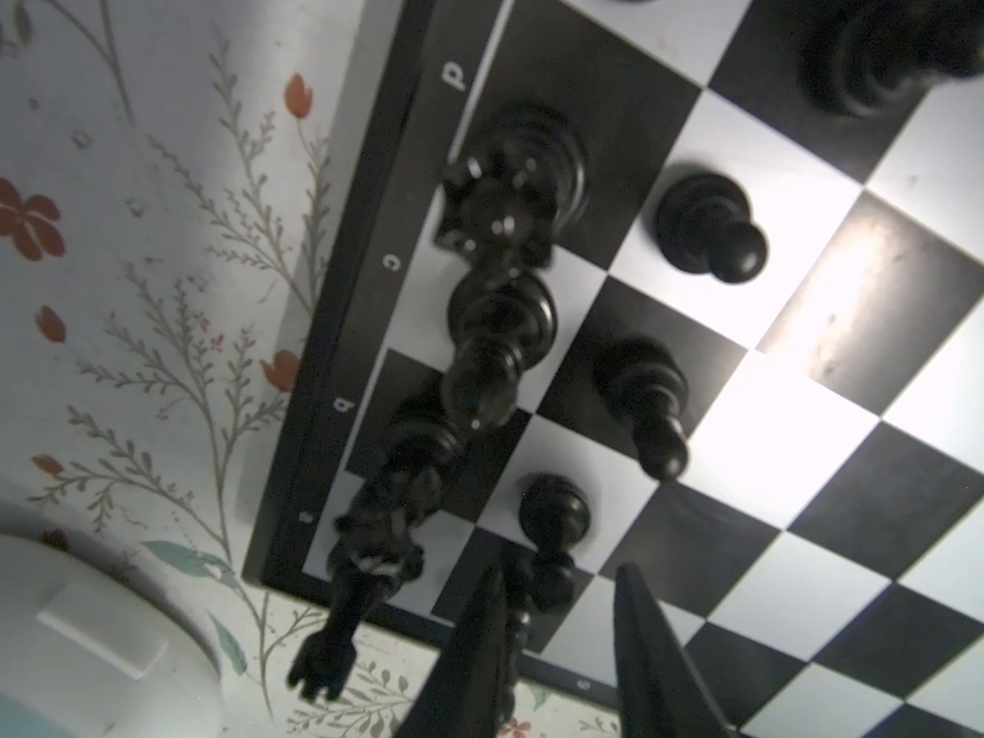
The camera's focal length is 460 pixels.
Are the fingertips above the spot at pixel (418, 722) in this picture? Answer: yes
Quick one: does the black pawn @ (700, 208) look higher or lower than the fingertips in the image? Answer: higher
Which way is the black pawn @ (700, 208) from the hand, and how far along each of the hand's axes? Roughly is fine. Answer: right 1 in, up 3 in and forward 0 in
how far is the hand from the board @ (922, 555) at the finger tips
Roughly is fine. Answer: approx. 3 in
